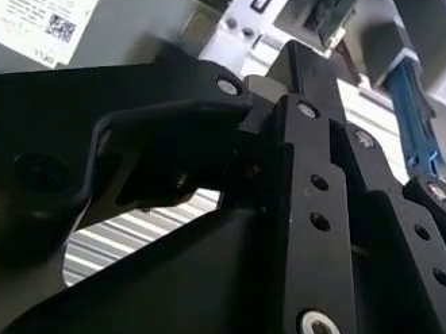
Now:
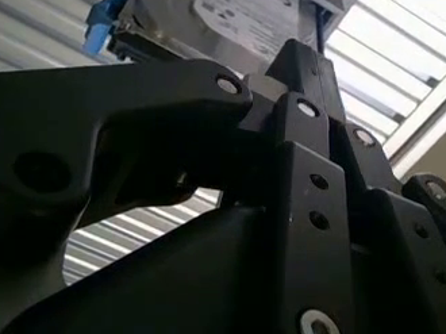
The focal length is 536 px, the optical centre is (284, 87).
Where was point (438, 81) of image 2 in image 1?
out of view
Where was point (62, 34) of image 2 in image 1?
hidden
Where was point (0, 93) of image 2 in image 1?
on the gripper
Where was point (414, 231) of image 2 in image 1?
on the gripper
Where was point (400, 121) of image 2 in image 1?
out of view
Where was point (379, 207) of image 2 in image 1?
on the gripper
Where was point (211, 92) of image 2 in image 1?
on the gripper
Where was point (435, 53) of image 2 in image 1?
out of view
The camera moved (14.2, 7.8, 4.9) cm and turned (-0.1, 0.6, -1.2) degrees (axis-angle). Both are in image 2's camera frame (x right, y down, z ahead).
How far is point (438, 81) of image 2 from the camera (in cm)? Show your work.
In image 1: out of view, so can't triangulate
Estimated depth: about 40.9 cm
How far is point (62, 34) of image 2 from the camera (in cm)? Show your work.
In image 1: hidden, so can't triangulate
Estimated depth: about 38.7 cm
